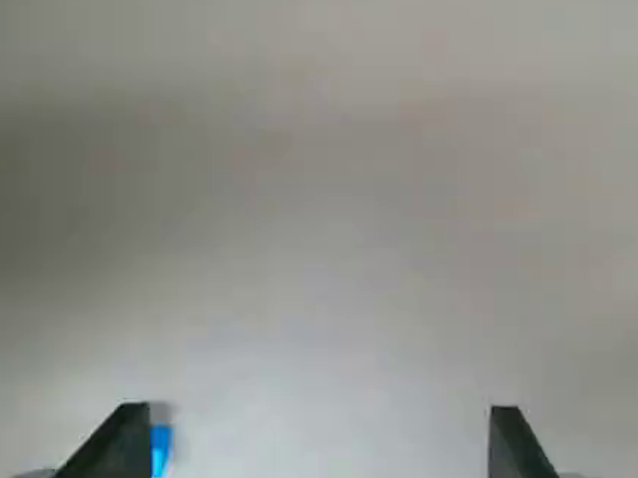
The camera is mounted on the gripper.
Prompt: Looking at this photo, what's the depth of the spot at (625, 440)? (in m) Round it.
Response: 0.37 metres

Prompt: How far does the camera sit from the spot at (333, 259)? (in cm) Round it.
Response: 32 centimetres

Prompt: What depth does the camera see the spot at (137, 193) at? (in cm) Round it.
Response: 30 centimetres

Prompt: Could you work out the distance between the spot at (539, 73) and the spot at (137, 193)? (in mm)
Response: 214 millimetres

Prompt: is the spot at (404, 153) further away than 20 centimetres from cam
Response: yep

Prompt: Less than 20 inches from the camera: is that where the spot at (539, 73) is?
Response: yep

